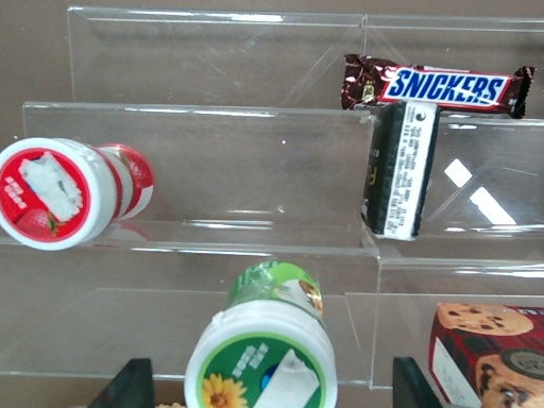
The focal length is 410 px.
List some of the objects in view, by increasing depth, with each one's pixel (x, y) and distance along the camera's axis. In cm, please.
- black face product box: [402, 149]; 21.8 cm
- Snickers chocolate bar: [369, 82]; 31.1 cm

